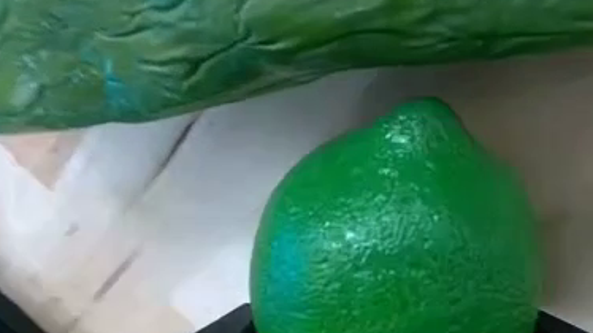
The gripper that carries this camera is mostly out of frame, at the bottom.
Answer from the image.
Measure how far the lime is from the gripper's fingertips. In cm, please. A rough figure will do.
4
